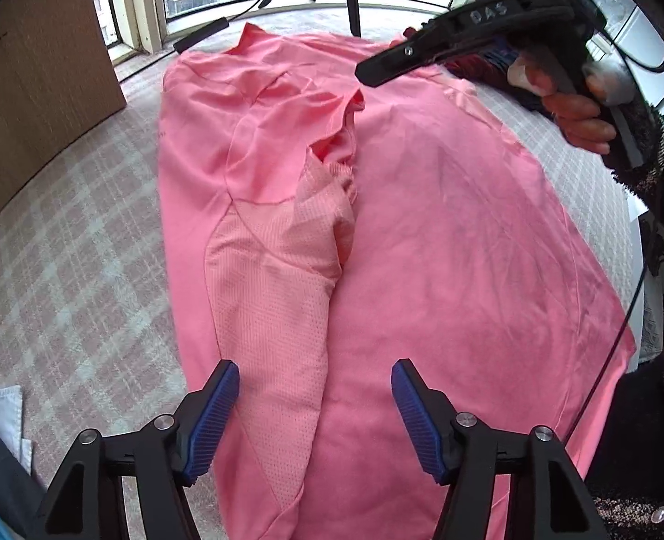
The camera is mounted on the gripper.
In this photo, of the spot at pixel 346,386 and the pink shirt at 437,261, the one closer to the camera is the spot at pixel 346,386.
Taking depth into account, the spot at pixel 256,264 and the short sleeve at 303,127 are 0.098 m apart.
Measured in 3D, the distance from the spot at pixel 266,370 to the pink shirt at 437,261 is 0.117 m.
